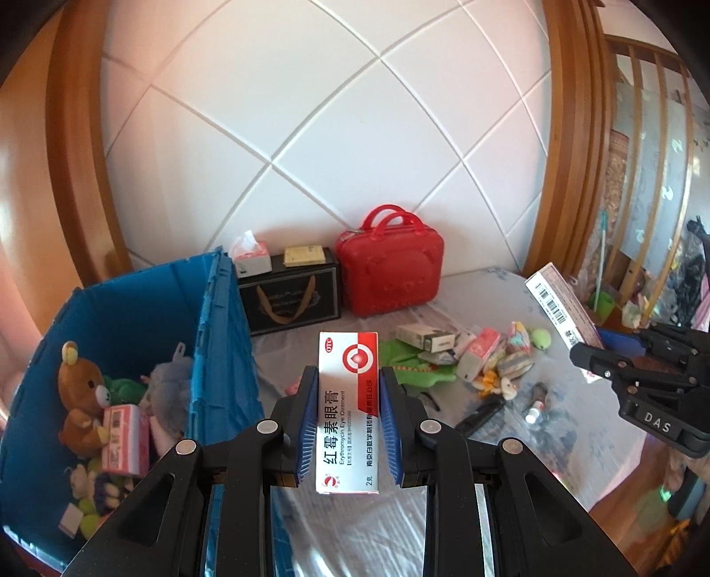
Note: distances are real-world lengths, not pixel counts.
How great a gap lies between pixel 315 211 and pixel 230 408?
596 mm

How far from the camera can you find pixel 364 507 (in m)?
0.371

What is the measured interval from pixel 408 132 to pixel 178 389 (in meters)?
0.825

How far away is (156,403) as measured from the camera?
0.336m

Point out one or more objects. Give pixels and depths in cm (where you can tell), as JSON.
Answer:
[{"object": "blue crate", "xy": [218, 354], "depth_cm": 28.3}, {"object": "teddy bear", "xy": [82, 399]}]

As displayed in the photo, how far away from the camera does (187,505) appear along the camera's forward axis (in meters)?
0.043

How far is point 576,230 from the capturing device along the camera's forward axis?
93.0 cm

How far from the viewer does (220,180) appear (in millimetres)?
585

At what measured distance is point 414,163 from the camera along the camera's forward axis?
723 millimetres

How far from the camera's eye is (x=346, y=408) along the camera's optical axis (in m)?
0.104

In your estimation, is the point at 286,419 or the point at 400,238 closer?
the point at 286,419

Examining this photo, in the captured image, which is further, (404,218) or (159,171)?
(404,218)

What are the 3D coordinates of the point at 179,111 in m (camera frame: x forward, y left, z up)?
(0.439, 0.411, 0.465)

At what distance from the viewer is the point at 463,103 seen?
637 mm

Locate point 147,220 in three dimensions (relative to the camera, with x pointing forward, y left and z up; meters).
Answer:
(0.557, 0.539, 0.221)

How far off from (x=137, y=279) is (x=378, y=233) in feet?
1.921

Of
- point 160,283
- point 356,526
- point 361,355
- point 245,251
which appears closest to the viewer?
point 361,355

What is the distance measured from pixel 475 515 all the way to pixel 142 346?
0.714m
